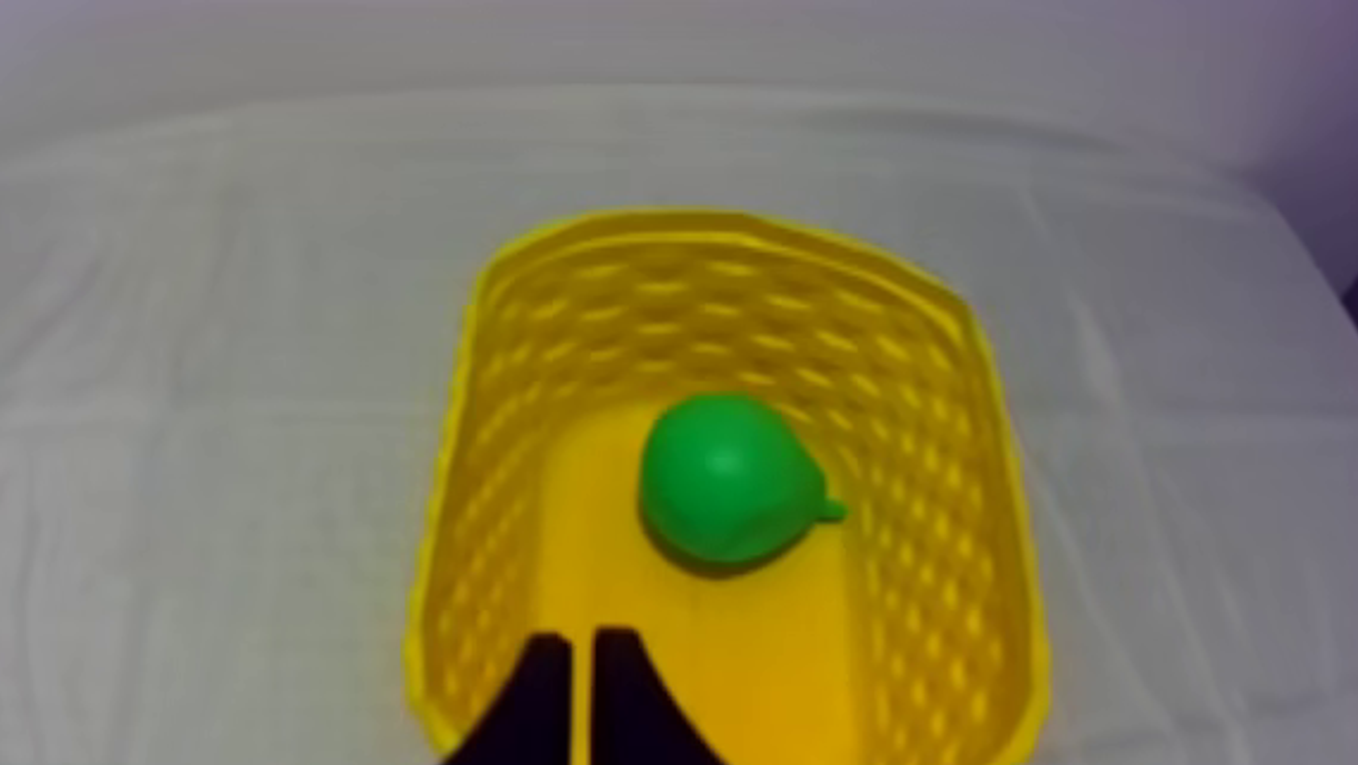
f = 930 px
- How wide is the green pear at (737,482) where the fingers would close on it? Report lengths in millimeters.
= 65
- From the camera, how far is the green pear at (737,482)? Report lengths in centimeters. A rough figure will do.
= 33
